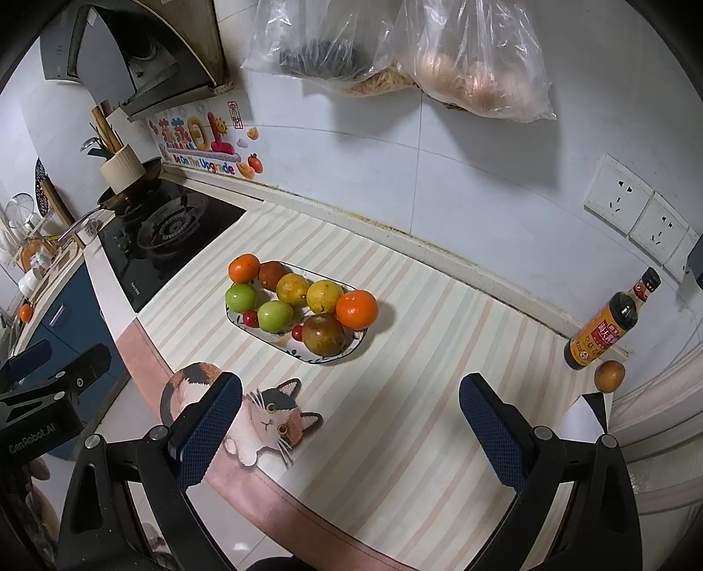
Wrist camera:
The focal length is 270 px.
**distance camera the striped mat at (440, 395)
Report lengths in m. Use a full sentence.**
Along the camera's viewing axis, the striped mat at (440, 395) is 0.385 metres out.

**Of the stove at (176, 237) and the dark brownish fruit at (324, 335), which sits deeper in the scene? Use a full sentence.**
In terms of distance to the camera, between the stove at (176, 237) and the dark brownish fruit at (324, 335) the larger belongs to the stove.

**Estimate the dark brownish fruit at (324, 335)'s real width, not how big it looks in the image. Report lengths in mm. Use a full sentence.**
Side to side, the width of the dark brownish fruit at (324, 335) is about 62 millimetres.

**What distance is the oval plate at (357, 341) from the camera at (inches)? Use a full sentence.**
Along the camera's viewing axis, the oval plate at (357, 341) is 16.7 inches out.

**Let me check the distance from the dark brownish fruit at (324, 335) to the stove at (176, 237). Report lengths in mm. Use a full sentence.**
From the dark brownish fruit at (324, 335) to the stove at (176, 237) it is 527 millimetres.

